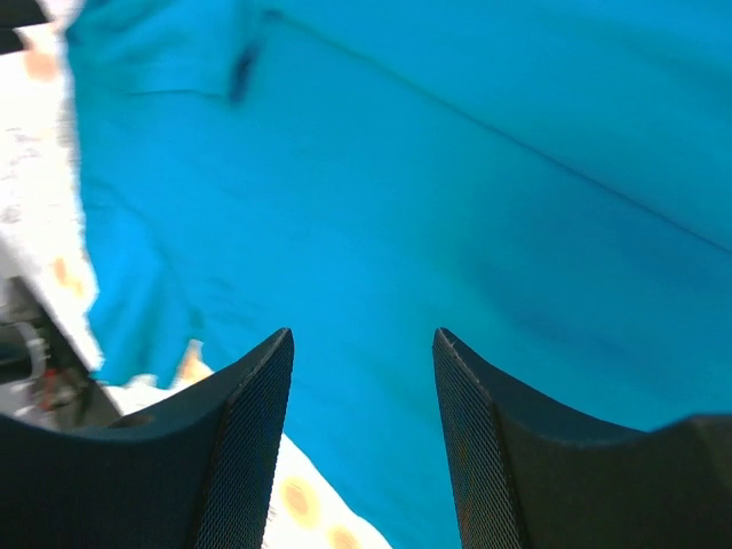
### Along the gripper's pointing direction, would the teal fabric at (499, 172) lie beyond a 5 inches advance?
no

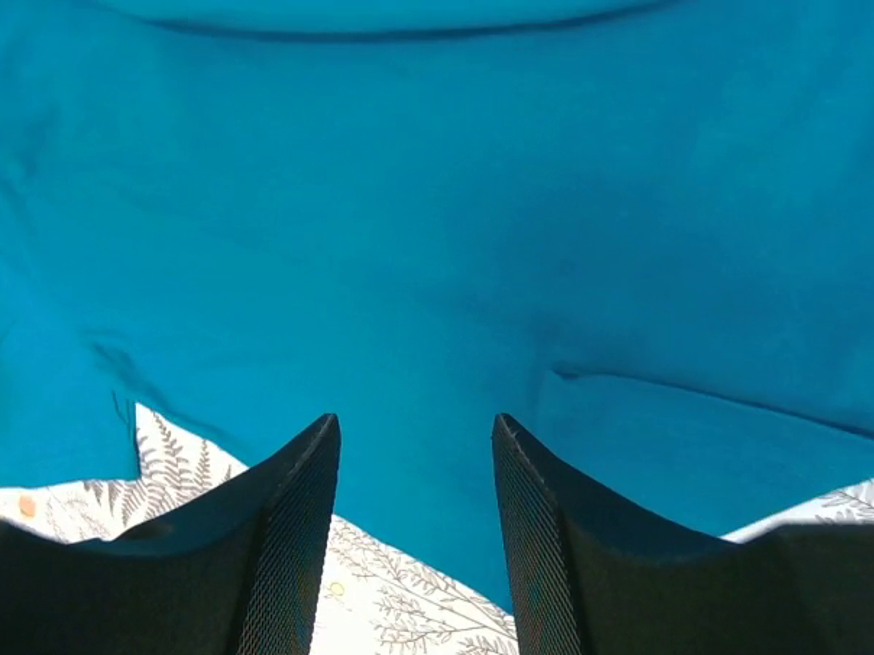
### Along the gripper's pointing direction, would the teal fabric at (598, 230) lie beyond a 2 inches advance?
yes

